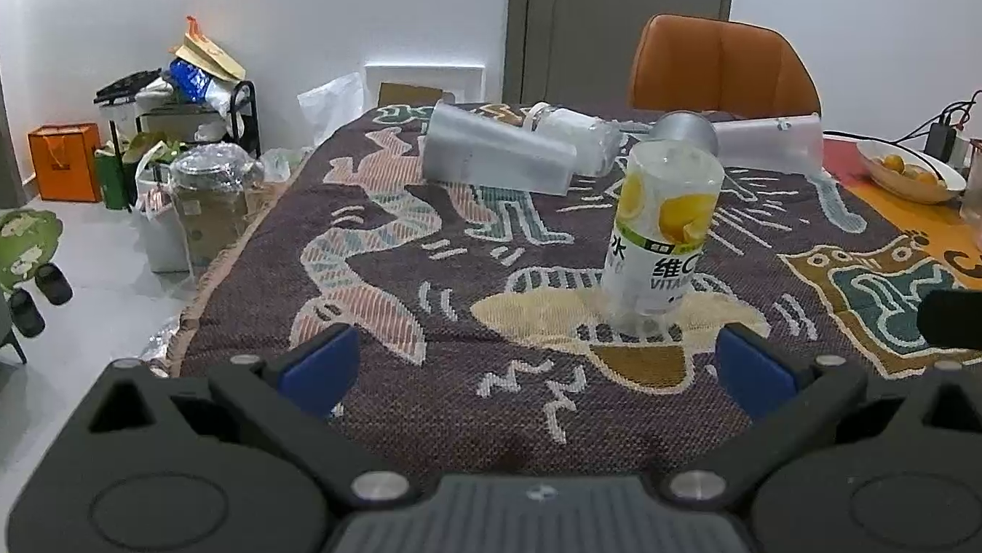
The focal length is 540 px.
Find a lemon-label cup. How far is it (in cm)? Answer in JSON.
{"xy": [658, 237], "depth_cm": 32.2}
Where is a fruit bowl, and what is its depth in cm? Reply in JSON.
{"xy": [909, 167], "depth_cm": 70.6}
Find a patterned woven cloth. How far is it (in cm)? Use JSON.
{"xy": [413, 266], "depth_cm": 42.1}
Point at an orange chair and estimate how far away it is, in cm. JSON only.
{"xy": [723, 65], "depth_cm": 113.9}
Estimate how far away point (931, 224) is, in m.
0.597
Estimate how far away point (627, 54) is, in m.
2.029
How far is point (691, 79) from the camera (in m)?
1.109
